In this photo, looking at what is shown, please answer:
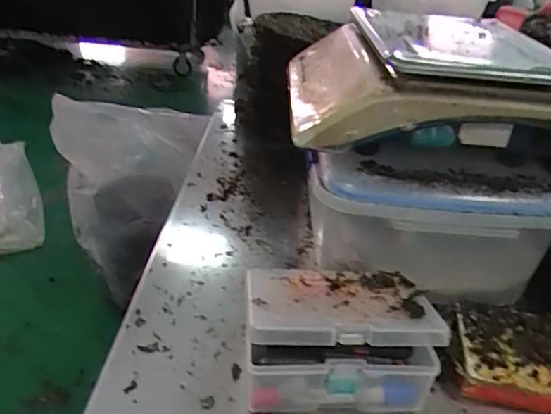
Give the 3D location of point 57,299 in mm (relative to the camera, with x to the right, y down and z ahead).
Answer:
(-675, 286, 1603)

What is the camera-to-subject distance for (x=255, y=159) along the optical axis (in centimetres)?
110.9

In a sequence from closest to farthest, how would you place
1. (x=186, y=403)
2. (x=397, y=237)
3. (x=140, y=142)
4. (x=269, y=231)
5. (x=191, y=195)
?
(x=186, y=403) → (x=397, y=237) → (x=269, y=231) → (x=191, y=195) → (x=140, y=142)

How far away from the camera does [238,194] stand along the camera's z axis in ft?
2.858

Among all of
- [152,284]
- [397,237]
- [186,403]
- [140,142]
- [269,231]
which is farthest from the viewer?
[140,142]

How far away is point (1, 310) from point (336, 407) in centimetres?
139.8

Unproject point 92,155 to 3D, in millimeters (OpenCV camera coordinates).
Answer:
(-530, -148, 1497)

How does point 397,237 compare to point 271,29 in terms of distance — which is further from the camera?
point 271,29

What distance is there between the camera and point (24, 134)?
251.5cm

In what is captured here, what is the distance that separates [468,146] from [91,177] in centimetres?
123.4

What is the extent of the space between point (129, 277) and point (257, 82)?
675 millimetres

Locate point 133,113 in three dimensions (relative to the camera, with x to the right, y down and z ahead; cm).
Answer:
(-35.4, -23.3, 128.5)

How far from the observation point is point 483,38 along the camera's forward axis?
634mm

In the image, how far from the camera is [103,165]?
148.0 centimetres

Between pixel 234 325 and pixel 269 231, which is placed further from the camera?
pixel 269 231

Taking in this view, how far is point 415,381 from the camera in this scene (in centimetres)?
48.7

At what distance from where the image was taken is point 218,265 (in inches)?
27.26

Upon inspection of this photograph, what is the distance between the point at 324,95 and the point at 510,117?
0.755 feet

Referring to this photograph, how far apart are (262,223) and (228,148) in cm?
28.3

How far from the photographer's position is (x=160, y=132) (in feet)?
4.592

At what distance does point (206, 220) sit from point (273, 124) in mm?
341

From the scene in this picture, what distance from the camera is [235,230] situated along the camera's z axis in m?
0.768

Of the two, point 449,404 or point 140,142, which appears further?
point 140,142
